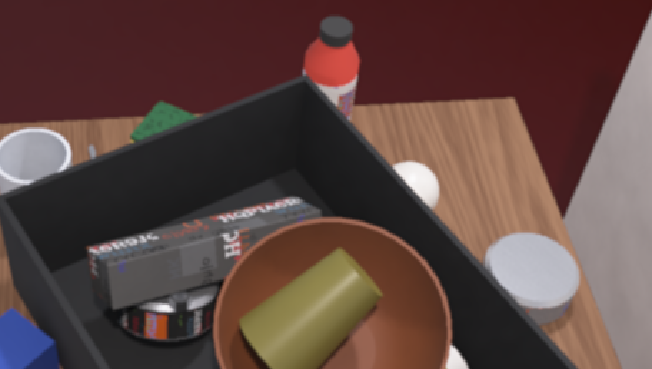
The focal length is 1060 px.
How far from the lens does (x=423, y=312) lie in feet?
2.695

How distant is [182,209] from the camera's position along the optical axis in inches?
38.75

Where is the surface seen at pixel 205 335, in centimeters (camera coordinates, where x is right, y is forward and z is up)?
(-10.4, 90.7, -13.0)

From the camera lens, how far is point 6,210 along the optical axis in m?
0.827

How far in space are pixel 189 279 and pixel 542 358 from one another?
11.09 inches

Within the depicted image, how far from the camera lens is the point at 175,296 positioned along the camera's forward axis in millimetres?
845

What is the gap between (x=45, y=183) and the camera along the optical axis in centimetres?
85.1

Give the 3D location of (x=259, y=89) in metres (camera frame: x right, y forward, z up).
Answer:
(-0.131, 2.100, 0.187)

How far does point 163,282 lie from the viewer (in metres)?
0.834

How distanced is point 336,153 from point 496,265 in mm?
174

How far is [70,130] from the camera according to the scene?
41.56 inches

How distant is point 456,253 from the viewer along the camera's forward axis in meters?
0.854
